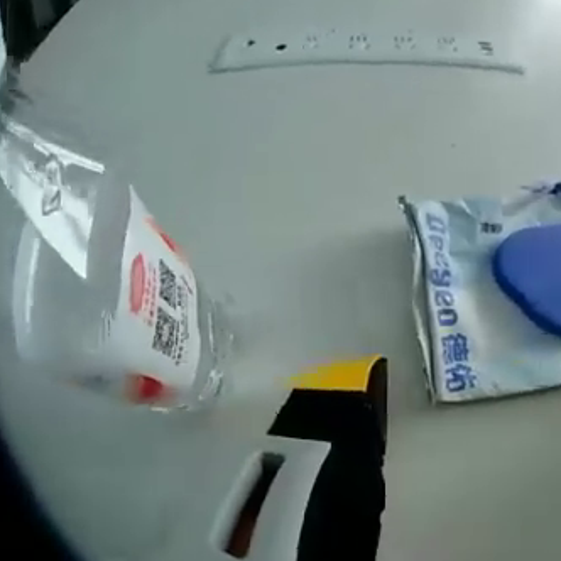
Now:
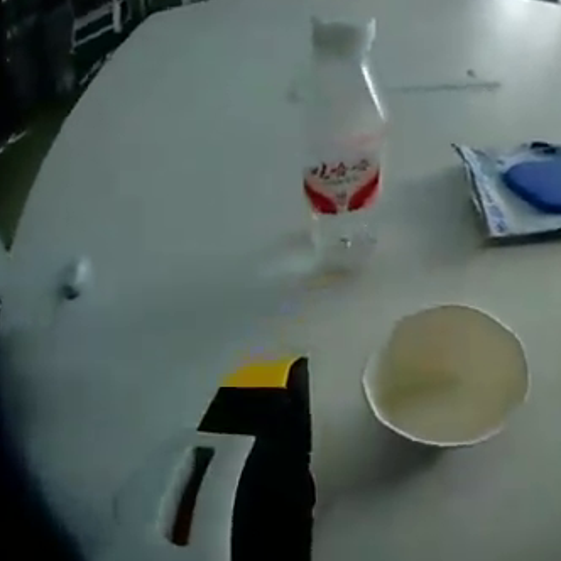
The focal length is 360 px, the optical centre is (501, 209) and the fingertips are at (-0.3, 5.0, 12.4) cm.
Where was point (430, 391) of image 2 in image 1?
out of view
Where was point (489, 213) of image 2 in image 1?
[441, 353]
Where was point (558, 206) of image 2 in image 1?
out of view
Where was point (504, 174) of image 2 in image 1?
[492, 255]
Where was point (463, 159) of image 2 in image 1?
[416, 231]
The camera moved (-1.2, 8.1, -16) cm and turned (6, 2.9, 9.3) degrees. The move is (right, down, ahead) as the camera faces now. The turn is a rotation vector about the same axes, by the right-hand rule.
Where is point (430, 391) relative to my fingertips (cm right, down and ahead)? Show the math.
Match in image 1: out of view, so can't triangulate
Depth by eye ~ 18.2 cm
Right of the camera ~ -4.0 cm
Down from the camera ~ 10.3 cm
From the fingertips = (right, down, depth) - fingertips = (-4.0, 10.3, 18.2) - (-0.3, 5.0, 12.4) = (-3.7, 5.3, 5.8) cm
Between the fingers? no
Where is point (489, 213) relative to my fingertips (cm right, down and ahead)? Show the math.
Match in image 1: (441, 353)
Lens distortion: small
Corrected for the turn = (441, 353) rotated by (-6, -2.9, -9.3) degrees = (447, 410)
Disparity in y = 410 - 213 = 197 px
Pixels from centre = 410 - 209 = 201 px
Depth = (focal length * move down - pixels from centre * move ahead) / disparity = (360 * 8.1 - 201 * (-16)) / 197 = (2916 - (-3216)) / 197 = 6132 / 197 = 31.1 cm
Right of the camera = (x - centre x) * depth / focal length = (489 - 501) * 31.1 / 360 = -1.0 cm
Down from the camera = (y - centre y) * depth / focal length = (213 - 209) * 31.1 / 360 = 0.3 cm
From the fingertips = (right, down, depth) - fingertips = (-1.0, 0.3, 31.1) - (-0.3, 5.0, 12.4) = (-0.7, -4.7, 18.7) cm
Between the fingers? no
